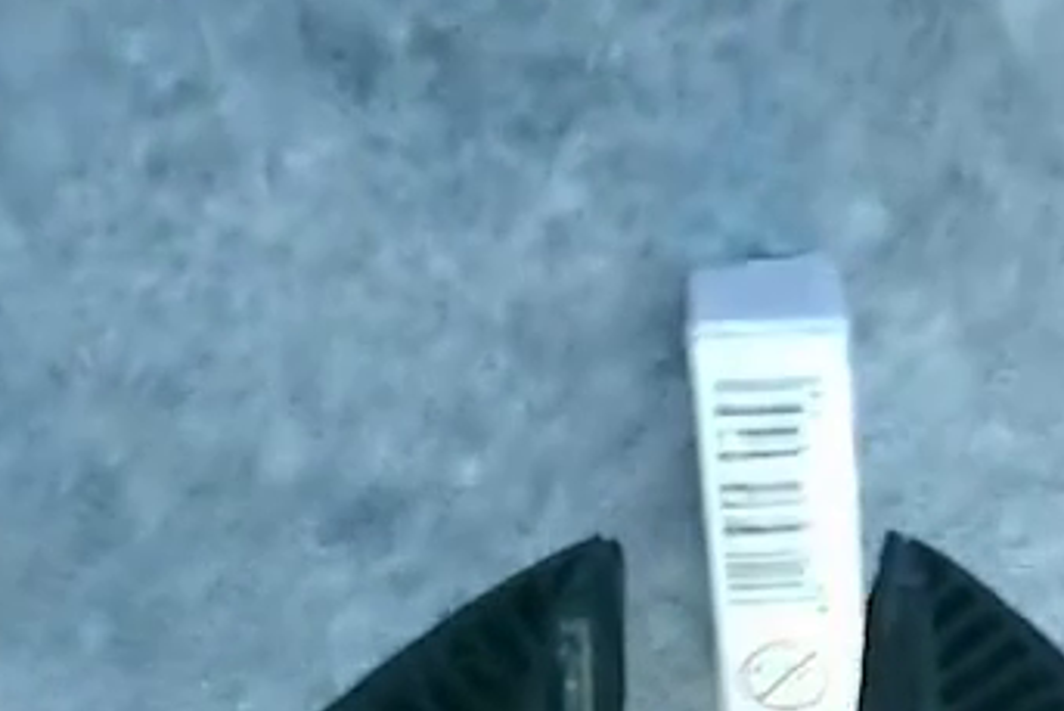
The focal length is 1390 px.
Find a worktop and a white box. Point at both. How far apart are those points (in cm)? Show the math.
Worktop: at (172, 41), depth ≈ 13.6 cm
White box: at (767, 461), depth ≈ 13.7 cm
Gap across the image ≈ 7.1 cm
Depth gap = 13.7 - 13.6 = 0.1 cm
Total distance = √(gap across the image² + depth gap²) = √(7.1² + 0.1²) = 7.1 cm
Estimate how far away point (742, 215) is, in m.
0.144
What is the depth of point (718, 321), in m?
0.135
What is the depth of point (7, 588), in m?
0.164
